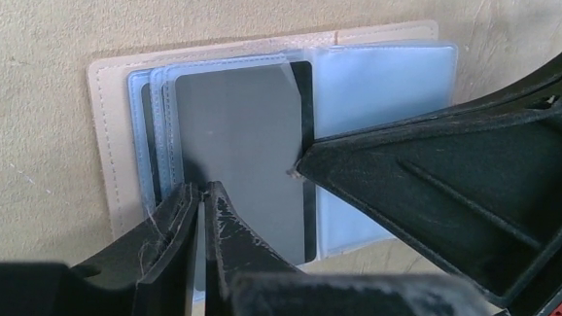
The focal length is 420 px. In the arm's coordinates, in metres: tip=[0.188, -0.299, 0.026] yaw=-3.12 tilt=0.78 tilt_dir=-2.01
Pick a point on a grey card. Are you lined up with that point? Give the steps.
Grey card: at (241, 156)
Where the gripper would land if lowered vertically: (184, 179)
Error right in the image: about 0.021 m
Error up in the image: about 0.009 m
Image right, in the arm's axes = (cos(yaw), sin(yaw)) = (cos(-3.12), sin(-3.12)) = (-1.000, -0.022)
Image up, in the arm's axes = (-sin(yaw), cos(yaw)) = (0.022, -1.000)
Move = error right * image right + error up * image up = 0.021 * (-1.000, -0.022) + 0.009 * (0.022, -1.000) = (-0.021, -0.009) m
Target = tip + move = (0.188, -0.299) + (-0.021, -0.009) = (0.167, -0.308) m
Length of the move = sqrt((-0.021)^2 + (-0.009)^2) = 0.023 m
Lined up (within 0.02 m)? 0.023 >= 0.02, so no
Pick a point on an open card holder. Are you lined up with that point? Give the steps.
Open card holder: at (107, 136)
Where the gripper would land if lowered vertically: (184, 179)
Error right in the image: about -0.030 m
Error up in the image: about 0.019 m
Image right, in the arm's axes = (cos(yaw), sin(yaw)) = (cos(-3.12), sin(-3.12)) = (-1.000, -0.022)
Image up, in the arm's axes = (-sin(yaw), cos(yaw)) = (0.022, -1.000)
Move = error right * image right + error up * image up = -0.030 * (-1.000, -0.022) + 0.019 * (0.022, -1.000) = (0.030, -0.018) m
Target = tip + move = (0.188, -0.299) + (0.030, -0.018) = (0.218, -0.317) m
Length of the move = sqrt(0.030^2 + (-0.018)^2) = 0.035 m
Lined up (within 0.02 m)? 0.035 >= 0.02, so no
